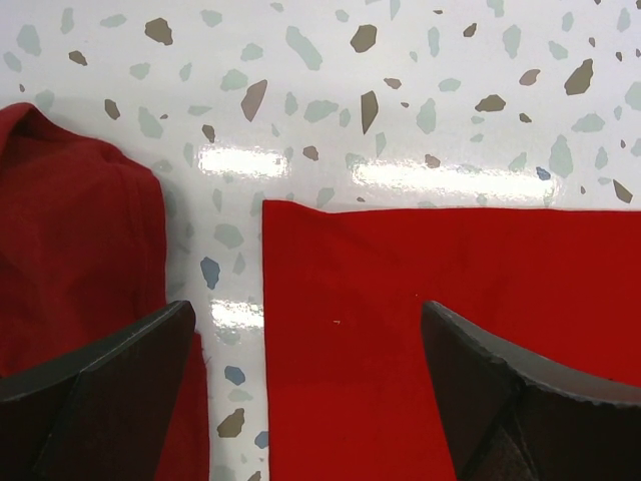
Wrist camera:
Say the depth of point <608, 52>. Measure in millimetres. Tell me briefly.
Point <608, 52> sits 245 millimeters from the camera.
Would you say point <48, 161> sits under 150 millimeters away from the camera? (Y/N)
N
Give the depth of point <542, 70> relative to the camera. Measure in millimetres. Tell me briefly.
The z-distance from the camera to point <542, 70> is 246 millimeters.
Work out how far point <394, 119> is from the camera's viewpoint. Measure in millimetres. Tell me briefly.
Looking through the camera, point <394, 119> is about 251 millimeters away.
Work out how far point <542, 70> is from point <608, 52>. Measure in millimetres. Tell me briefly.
The distance from point <542, 70> to point <608, 52> is 42 millimeters.
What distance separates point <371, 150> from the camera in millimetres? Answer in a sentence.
From the viewpoint of this photo, point <371, 150> is 253 millimeters away.
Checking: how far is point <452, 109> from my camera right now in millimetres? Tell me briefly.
The photo places point <452, 109> at a depth of 249 millimeters.
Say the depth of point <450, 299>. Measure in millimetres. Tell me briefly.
Measured from the camera, point <450, 299> is 261 millimeters away.
